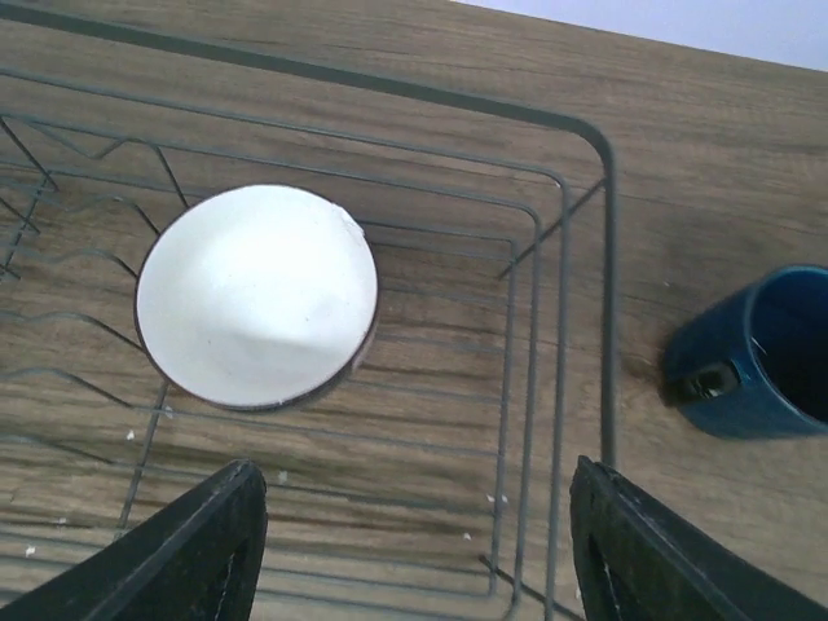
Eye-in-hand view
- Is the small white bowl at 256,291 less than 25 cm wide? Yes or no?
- Yes
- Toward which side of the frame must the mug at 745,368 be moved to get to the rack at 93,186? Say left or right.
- Left
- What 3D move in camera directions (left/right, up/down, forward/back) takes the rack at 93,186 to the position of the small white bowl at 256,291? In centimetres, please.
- 12.8 cm right, 7.2 cm down, 6.4 cm back
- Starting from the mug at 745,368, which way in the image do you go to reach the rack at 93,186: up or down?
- Up
